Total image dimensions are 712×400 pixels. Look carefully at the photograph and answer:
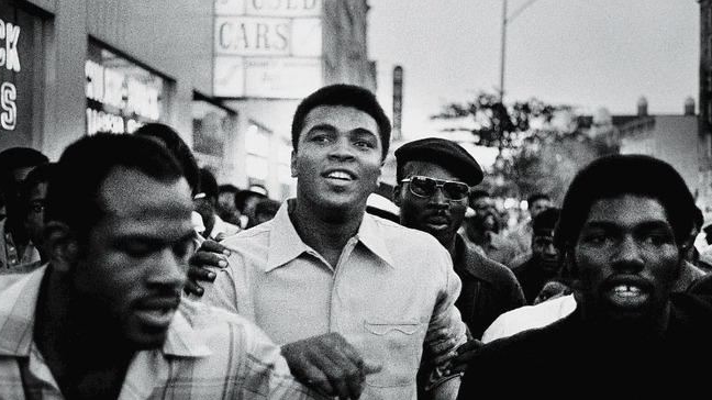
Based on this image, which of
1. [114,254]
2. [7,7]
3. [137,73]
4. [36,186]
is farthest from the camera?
[137,73]

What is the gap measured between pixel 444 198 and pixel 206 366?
318cm

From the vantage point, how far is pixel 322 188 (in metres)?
3.70

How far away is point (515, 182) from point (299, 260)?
1336 inches

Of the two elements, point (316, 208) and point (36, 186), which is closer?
point (316, 208)

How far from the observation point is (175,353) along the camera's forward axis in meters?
2.43

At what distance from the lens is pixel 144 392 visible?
236cm

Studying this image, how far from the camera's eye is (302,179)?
3774mm

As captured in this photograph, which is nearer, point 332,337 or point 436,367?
point 332,337

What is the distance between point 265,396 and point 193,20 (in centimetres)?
1567

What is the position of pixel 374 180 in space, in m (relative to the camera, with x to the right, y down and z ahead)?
(0.07, -0.07, 3.83)

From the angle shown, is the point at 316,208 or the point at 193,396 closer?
the point at 193,396

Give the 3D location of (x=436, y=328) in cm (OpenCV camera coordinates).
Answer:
(29, 46, 372)

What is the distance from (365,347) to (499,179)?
38.5m

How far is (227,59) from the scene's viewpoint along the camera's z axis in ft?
62.0

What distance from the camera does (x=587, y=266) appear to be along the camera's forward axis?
118 inches

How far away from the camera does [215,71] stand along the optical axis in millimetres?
18952

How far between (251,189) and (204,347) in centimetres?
1293

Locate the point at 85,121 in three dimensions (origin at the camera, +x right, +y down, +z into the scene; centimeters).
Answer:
(-329, -95, 1240)

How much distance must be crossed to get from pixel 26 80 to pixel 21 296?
9.26 m

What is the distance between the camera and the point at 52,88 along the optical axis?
1139 cm

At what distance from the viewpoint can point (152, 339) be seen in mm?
2326

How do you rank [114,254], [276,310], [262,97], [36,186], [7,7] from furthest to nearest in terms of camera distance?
[262,97]
[7,7]
[36,186]
[276,310]
[114,254]
